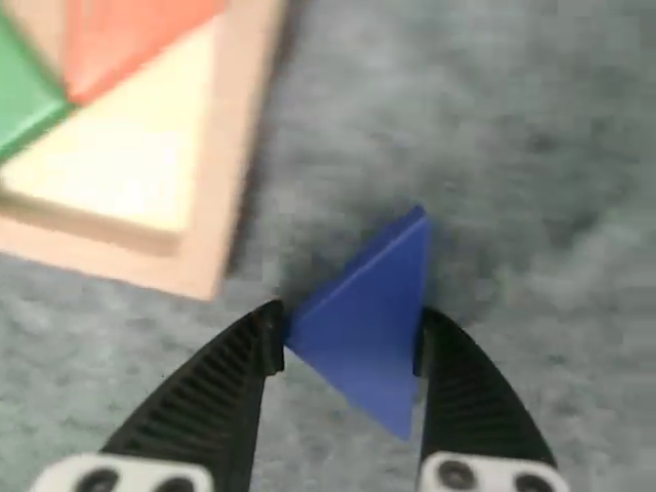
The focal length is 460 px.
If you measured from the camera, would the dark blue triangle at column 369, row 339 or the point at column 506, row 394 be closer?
the point at column 506, row 394
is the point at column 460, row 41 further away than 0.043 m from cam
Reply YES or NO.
YES
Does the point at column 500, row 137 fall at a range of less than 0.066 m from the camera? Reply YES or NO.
NO
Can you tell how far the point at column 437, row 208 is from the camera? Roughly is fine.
about 0.11 m
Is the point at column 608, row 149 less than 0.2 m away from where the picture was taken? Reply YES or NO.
YES
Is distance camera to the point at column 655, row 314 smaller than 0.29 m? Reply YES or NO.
YES
